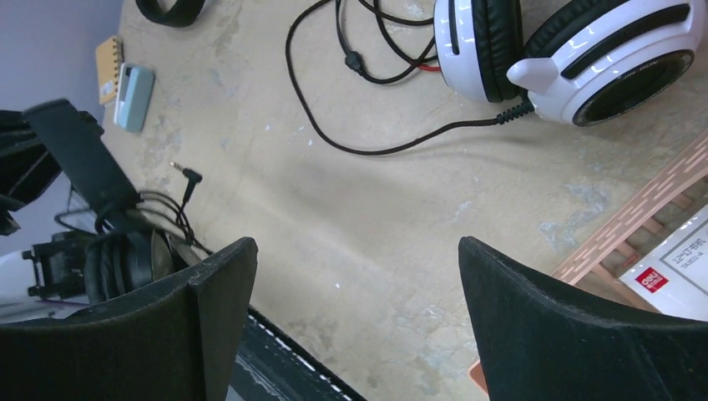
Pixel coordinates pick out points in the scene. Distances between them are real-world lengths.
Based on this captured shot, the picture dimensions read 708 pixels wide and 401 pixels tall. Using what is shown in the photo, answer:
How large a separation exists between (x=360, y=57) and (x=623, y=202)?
0.271 m

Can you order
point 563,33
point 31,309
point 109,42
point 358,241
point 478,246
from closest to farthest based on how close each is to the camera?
1. point 478,246
2. point 563,33
3. point 358,241
4. point 31,309
5. point 109,42

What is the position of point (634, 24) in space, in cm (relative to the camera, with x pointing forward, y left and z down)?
(18.6, -14.2, -9.4)

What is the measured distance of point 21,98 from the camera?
2.013 feet

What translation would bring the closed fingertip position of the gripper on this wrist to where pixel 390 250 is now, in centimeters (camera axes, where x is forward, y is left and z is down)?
(22.1, -3.2, 2.9)

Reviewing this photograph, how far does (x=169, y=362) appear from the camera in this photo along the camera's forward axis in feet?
0.267

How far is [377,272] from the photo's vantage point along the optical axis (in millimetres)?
380

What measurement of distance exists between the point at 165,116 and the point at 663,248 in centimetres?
62.5

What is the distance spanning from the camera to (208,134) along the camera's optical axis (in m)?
0.512

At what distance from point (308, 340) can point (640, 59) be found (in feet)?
1.312

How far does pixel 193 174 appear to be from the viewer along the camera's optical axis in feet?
1.733

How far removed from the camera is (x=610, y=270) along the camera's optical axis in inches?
9.78

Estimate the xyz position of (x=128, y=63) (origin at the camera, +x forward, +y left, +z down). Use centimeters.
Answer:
(57.2, 37.1, -22.7)

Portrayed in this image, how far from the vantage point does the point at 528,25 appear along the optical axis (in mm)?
296

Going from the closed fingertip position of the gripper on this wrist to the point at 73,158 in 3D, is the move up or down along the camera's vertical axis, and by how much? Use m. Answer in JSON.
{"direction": "up", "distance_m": 0.042}

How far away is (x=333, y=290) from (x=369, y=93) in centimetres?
21.8

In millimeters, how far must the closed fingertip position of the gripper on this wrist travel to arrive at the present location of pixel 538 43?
168

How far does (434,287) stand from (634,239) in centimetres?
16.4

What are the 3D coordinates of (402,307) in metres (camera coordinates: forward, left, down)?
(0.367, -0.042, 0.102)

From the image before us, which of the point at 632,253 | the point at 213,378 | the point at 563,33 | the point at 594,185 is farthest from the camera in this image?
the point at 594,185

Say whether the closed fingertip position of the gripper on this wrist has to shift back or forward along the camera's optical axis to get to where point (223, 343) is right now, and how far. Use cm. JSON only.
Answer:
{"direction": "back", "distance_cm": 3.7}

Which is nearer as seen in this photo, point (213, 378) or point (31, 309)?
point (213, 378)

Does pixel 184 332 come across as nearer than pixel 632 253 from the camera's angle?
Yes

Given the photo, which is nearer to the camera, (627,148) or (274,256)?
(627,148)

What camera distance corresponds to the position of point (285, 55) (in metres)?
0.428

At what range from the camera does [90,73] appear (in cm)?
67.3
